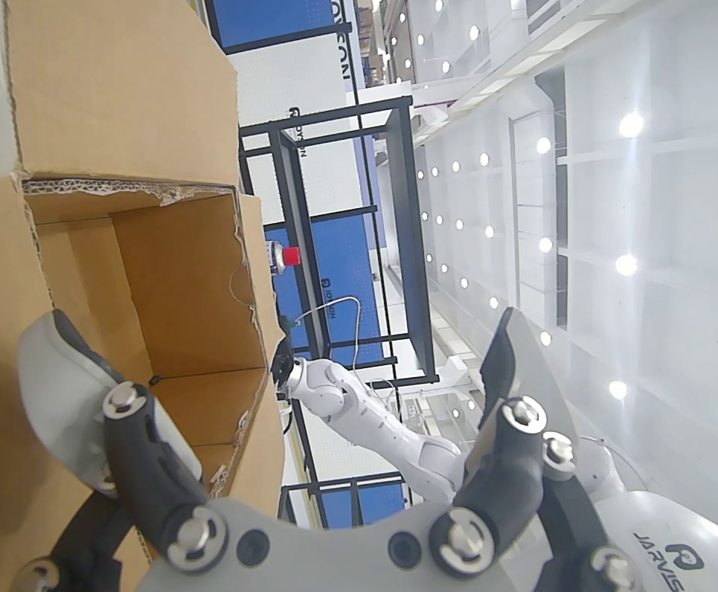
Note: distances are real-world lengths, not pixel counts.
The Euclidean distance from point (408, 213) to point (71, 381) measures 1024 millimeters.
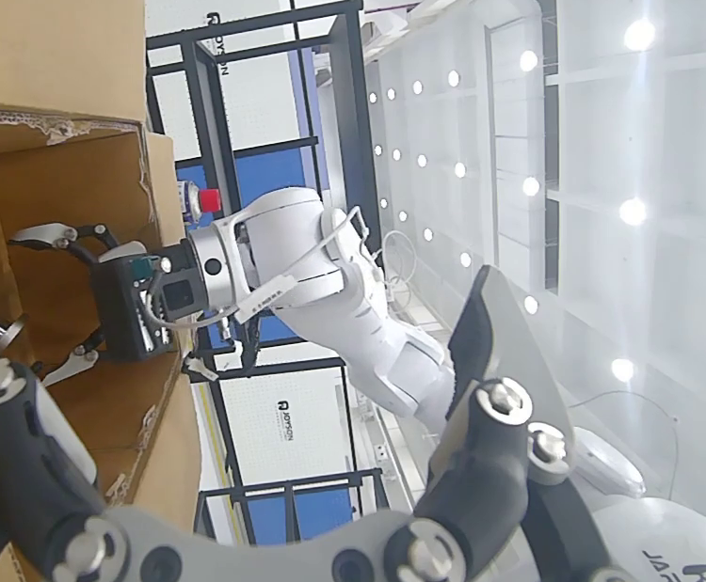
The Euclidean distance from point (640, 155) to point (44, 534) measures 5405 millimeters.
